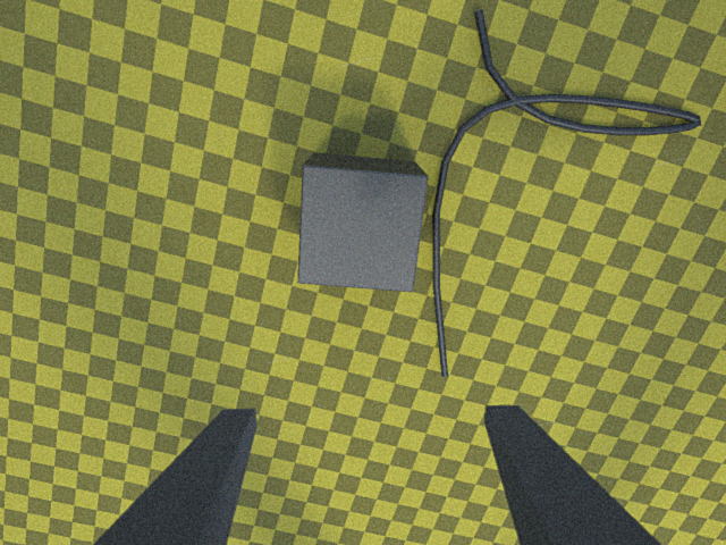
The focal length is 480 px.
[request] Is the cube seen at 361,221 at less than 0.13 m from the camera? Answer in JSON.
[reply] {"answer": false}
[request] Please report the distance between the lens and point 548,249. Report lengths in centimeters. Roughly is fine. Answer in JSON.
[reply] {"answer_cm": 25}
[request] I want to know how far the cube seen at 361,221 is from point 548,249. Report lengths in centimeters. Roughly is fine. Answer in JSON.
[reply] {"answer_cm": 11}
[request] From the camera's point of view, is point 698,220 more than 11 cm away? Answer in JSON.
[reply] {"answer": true}
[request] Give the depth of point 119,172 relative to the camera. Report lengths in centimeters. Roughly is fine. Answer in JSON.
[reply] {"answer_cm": 23}
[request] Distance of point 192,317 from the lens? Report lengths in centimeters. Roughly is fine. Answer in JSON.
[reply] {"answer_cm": 26}
